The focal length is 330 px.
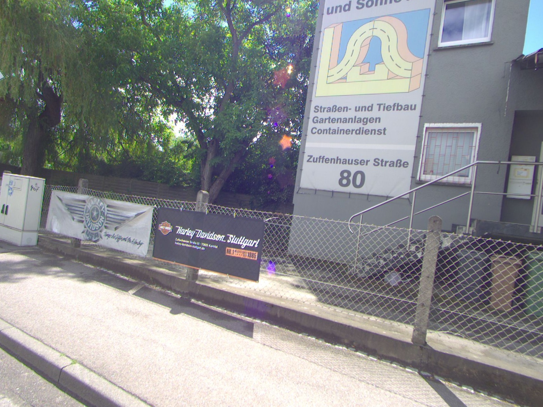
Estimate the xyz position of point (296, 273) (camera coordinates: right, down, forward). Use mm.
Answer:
(525, 1447, 7170)

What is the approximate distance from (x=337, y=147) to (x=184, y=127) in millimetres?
9501

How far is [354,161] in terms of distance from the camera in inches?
362

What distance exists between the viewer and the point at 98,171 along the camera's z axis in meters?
20.3

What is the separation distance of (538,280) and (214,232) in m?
5.48

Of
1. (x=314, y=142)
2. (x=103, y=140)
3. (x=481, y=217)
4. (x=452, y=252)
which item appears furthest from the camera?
(x=103, y=140)

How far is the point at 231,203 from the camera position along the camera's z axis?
17.5 metres

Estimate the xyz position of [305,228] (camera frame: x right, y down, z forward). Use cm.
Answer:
(99, 70, 970)

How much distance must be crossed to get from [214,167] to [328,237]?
1035cm

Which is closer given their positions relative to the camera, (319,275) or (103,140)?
(319,275)

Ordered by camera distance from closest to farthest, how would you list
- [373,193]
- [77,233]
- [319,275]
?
[77,233] → [319,275] → [373,193]

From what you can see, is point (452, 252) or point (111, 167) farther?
point (111, 167)

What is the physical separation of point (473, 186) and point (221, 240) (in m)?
6.26

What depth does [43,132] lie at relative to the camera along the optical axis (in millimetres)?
18225

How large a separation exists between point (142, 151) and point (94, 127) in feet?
15.0

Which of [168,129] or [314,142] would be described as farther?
[168,129]

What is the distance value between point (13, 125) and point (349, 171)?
1751 centimetres

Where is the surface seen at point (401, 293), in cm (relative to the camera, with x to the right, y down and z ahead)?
(248, 165, 639)

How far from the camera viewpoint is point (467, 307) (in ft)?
18.9

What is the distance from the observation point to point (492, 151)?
25.3 ft

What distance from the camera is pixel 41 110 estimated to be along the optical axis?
716 inches

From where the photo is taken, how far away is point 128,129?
2097 centimetres

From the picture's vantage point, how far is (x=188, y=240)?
493 cm
